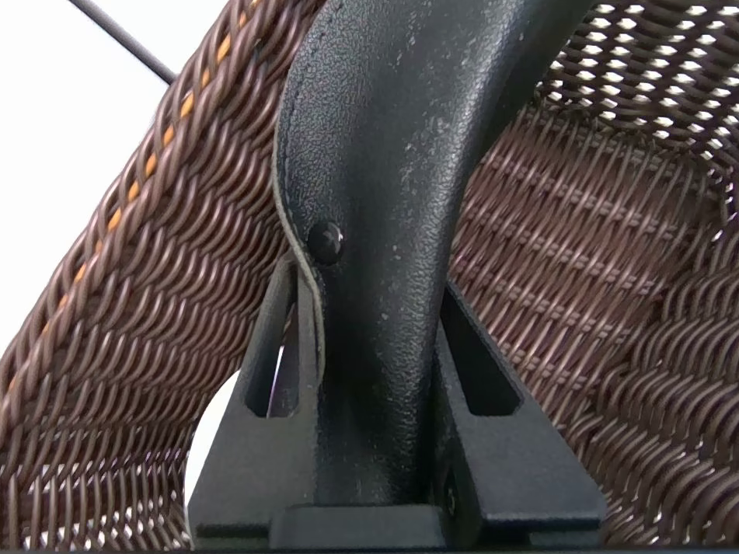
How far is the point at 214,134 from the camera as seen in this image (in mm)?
162

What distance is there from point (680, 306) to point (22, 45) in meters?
0.426

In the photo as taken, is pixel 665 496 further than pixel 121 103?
No

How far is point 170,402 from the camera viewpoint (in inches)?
8.08

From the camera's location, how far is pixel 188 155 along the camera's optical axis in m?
0.157

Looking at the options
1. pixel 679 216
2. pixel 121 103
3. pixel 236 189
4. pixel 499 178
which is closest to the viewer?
pixel 236 189

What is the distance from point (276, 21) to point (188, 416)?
0.166m

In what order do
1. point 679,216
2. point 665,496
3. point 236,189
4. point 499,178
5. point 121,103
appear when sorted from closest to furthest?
point 665,496, point 236,189, point 679,216, point 499,178, point 121,103

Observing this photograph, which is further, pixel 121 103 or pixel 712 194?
pixel 121 103

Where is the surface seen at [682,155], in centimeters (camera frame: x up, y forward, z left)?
(4.7, 20.5, -12.0)

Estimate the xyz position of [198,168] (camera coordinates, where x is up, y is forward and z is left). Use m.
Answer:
(0.036, 0.164, 0.058)

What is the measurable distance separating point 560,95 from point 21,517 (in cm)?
26.0

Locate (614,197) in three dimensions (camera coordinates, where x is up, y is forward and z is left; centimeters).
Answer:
(3.2, 21.1, -9.8)

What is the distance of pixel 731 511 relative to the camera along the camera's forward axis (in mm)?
125

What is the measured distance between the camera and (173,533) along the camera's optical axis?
209mm

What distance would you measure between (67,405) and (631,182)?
0.753 feet

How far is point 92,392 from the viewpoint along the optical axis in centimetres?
17.1

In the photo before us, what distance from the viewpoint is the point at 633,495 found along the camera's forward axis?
15.8cm

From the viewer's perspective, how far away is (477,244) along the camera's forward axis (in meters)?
0.223

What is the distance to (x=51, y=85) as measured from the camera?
1.074 feet

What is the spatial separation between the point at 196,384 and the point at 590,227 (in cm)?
17.8

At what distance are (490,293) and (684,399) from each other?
3.11 inches

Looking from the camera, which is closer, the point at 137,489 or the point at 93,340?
the point at 93,340
